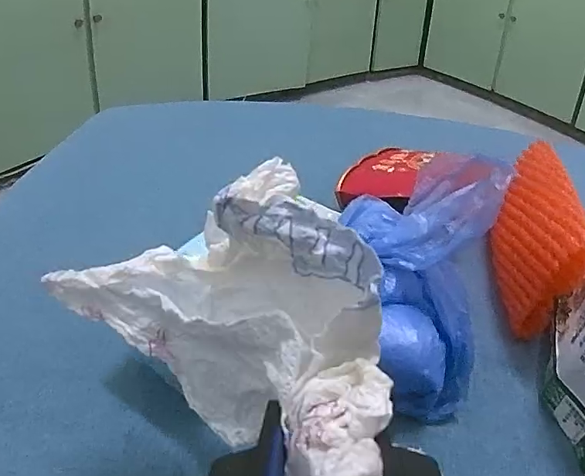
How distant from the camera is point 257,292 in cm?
12.8

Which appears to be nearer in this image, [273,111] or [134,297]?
[134,297]

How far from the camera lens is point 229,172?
33.6cm

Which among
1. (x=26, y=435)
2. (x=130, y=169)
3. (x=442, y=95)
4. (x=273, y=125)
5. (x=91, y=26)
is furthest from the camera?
(x=442, y=95)

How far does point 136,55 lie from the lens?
1.480 meters

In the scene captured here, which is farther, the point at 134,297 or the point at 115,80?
the point at 115,80

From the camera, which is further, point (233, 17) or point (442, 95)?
point (442, 95)

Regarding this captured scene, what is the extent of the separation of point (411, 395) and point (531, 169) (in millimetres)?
154

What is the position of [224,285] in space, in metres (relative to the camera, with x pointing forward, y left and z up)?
(0.133, 0.019, -0.013)

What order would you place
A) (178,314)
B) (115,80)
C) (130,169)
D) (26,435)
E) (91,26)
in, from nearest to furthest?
(178,314) → (26,435) → (130,169) → (91,26) → (115,80)

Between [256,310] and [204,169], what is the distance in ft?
0.764

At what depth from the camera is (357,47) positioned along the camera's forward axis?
212.9 centimetres

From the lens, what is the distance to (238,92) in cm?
183.8

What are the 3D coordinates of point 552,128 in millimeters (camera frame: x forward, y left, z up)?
(2028, -1246, 572)

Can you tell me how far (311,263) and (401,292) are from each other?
0.228 feet

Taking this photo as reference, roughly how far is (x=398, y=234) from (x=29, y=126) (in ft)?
4.920

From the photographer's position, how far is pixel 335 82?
218.8 centimetres

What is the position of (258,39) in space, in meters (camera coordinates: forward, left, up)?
(1.762, 0.141, 0.783)

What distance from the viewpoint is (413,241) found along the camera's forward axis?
18.2cm

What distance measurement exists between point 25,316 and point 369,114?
1.129 ft

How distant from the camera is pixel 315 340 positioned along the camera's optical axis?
117mm

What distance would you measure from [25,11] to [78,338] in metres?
1.386

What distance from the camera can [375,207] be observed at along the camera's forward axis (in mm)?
203
